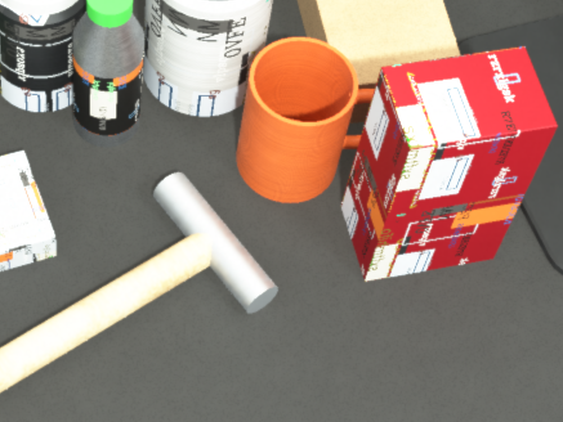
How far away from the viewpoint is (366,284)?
1050 millimetres

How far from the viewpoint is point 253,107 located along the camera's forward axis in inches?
39.82

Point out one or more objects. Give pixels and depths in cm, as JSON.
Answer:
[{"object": "hammer", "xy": [72, 327], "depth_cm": 98.0}, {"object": "mug", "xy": [300, 95], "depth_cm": 108.5}, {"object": "jar", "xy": [208, 4], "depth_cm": 99.5}]

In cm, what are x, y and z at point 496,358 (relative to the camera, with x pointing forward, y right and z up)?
(103.3, 14.7, -10.1)

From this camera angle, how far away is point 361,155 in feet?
3.31

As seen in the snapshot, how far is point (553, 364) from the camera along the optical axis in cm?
103.5

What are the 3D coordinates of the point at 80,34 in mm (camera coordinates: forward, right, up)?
(998, -134, 118)

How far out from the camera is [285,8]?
1169 millimetres

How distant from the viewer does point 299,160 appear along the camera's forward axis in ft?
3.38

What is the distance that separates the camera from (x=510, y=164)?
3.137 feet

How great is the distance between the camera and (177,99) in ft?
3.57
